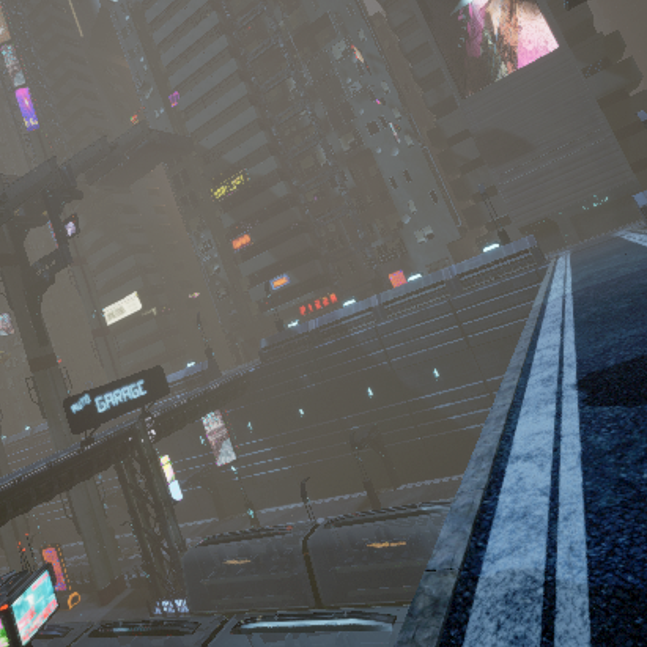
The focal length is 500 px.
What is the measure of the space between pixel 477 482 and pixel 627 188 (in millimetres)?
43609

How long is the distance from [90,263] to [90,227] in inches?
212

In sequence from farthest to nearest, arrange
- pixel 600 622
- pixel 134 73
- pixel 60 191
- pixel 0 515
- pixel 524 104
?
pixel 134 73
pixel 524 104
pixel 60 191
pixel 0 515
pixel 600 622

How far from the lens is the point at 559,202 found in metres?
42.8

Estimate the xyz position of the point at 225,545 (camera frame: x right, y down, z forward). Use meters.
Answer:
(-8.01, 17.25, 42.41)

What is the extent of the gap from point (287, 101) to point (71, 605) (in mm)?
50097

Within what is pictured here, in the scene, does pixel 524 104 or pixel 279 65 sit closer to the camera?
pixel 524 104

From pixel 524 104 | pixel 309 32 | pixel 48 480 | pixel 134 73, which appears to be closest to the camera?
pixel 48 480

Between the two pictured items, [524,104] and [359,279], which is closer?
[524,104]

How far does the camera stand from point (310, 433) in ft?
144

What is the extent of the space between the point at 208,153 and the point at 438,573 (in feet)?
187

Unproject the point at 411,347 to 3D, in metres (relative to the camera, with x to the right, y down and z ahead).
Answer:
(6.36, 1.43, 38.86)

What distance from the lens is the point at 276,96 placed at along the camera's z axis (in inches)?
2088

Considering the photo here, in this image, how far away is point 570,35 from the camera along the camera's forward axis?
140ft

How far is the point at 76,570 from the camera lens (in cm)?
5005

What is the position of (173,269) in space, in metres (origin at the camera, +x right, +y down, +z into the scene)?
(-21.71, -7.99, 70.49)

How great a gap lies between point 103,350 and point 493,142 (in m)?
46.8

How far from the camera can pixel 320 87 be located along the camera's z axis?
50.8m

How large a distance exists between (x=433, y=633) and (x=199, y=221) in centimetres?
5902

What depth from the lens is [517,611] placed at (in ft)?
11.3

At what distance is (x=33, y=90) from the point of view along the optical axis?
64063 mm

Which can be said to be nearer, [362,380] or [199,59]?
[362,380]

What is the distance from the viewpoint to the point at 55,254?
3710 cm
